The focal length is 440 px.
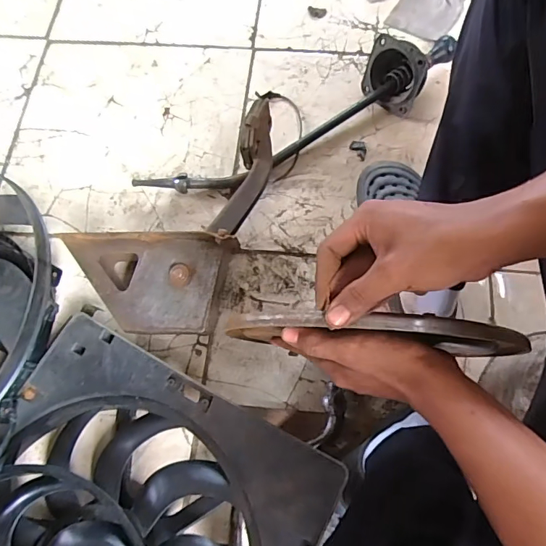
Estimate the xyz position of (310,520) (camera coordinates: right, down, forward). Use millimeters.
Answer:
(39, 259, 462)

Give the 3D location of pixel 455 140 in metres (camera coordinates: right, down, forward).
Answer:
(0.190, -0.138, 0.458)

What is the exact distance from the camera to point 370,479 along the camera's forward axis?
46.5 cm

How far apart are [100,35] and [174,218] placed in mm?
406

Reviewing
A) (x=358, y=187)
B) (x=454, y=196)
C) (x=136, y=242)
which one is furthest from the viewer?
(x=358, y=187)

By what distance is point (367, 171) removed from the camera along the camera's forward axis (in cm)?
66.7

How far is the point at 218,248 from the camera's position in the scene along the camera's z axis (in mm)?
605

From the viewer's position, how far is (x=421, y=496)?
39.6 centimetres

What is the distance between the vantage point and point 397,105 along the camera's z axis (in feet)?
2.388

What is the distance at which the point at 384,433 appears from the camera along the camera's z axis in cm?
51.7

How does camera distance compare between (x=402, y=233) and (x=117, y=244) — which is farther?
(x=117, y=244)

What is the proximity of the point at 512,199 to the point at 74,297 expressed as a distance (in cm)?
58.8

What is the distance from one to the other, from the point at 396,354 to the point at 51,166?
0.652 m

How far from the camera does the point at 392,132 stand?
2.430 feet

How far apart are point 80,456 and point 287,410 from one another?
0.282 metres

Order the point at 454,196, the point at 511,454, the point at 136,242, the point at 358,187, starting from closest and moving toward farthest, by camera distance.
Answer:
1. the point at 511,454
2. the point at 454,196
3. the point at 136,242
4. the point at 358,187

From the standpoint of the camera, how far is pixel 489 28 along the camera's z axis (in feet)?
1.296

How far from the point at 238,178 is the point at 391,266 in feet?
1.491

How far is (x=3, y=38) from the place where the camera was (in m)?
0.804

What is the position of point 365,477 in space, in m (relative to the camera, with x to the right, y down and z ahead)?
(0.099, 0.220, 0.474)

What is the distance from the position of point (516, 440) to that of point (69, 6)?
99.5cm

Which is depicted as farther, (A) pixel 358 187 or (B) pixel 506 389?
(A) pixel 358 187
